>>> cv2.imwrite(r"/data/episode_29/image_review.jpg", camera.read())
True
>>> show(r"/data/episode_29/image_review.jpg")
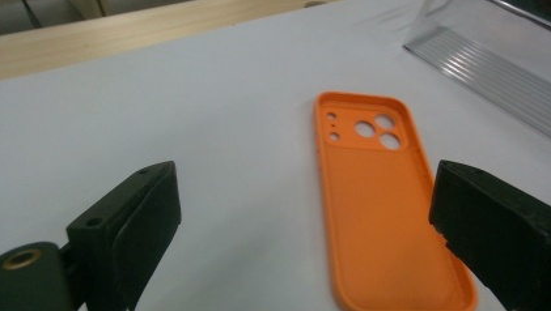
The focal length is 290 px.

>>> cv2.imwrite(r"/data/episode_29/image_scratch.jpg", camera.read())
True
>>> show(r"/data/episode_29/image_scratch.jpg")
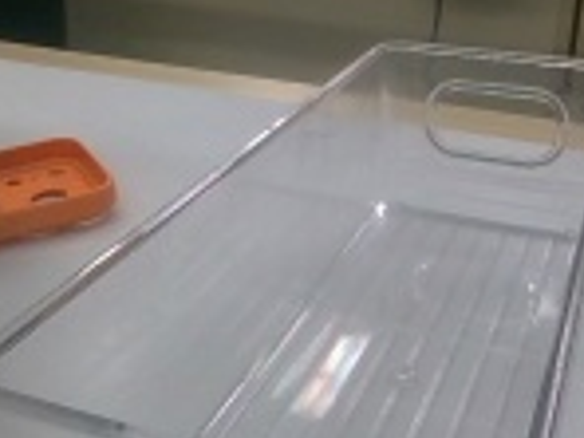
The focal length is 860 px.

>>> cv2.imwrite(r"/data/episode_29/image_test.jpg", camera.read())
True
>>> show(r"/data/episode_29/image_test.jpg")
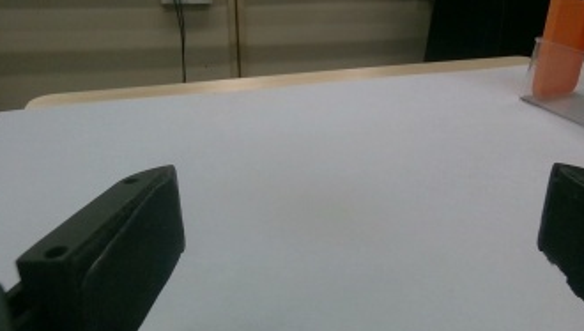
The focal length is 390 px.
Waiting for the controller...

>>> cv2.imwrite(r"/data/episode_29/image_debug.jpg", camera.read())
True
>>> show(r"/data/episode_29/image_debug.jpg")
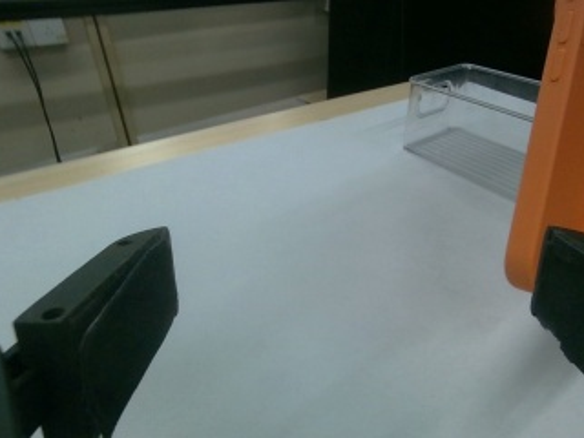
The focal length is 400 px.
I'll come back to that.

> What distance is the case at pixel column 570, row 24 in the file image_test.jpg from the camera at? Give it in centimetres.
40.7
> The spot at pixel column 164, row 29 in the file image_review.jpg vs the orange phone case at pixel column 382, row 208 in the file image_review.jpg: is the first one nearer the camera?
No.
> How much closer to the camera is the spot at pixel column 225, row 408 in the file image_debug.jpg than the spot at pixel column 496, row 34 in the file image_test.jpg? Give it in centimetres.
114.8
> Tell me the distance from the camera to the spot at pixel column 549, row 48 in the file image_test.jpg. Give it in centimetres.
39.7
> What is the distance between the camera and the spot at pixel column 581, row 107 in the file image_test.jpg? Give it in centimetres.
38.0
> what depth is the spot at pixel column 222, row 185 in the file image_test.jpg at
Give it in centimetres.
28.7
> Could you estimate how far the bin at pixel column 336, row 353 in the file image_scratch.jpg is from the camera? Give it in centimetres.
28.2
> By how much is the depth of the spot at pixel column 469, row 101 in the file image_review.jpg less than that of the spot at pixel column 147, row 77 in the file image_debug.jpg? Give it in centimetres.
116.5
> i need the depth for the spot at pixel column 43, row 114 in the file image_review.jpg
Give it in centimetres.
18.9
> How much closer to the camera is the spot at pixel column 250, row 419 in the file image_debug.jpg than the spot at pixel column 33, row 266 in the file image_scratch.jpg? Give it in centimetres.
14.8
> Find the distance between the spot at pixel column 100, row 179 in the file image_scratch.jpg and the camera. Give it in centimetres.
38.5
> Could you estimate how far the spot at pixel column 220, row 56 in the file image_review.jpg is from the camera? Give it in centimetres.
25.3
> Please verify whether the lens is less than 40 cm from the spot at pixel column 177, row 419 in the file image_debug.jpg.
Yes.
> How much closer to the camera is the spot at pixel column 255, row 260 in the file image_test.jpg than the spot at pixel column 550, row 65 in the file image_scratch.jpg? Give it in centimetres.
10.6
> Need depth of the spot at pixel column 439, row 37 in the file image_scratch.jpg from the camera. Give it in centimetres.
159.2
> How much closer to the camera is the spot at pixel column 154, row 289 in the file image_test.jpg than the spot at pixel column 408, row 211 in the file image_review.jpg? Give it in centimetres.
9.6
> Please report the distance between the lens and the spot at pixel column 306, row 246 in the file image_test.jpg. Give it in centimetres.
23.2
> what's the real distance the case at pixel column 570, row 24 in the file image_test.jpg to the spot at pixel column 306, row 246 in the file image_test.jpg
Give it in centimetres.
41.2
